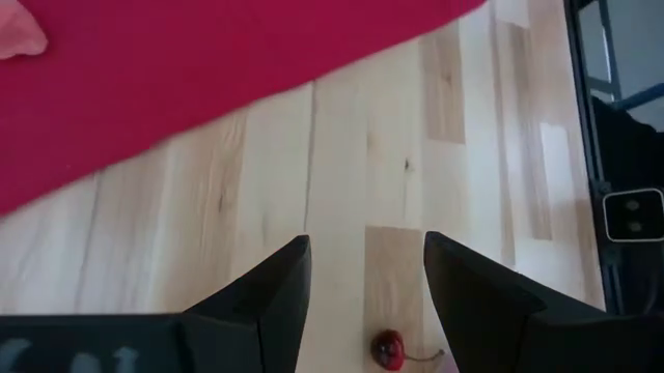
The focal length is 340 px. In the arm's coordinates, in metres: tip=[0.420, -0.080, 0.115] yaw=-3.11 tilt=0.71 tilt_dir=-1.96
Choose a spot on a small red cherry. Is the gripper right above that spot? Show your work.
Small red cherry: at (389, 350)
Where the gripper would land: (290, 269)
Offset right in the picture ~ 0.063 m
Offset up in the picture ~ -0.050 m
Picture right, in the arm's axes = (cos(yaw), sin(yaw)) = (cos(-3.11), sin(-3.11)) = (-1.000, -0.032)
Picture up, in the arm's axes = (-sin(yaw), cos(yaw)) = (0.032, -1.000)
Move = offset right * picture right + offset up * picture up = 0.063 * (-1.000, -0.032) + (-0.050) * (0.032, -1.000) = (-0.065, 0.048) m
Goal = tip + move = (0.420, -0.080) + (-0.065, 0.048) = (0.355, -0.032) m
Distance to move = sqrt((-0.065)**2 + 0.048**2) = 0.081 m
Lined up (within 0.02 m)? 0.081 >= 0.02, so no
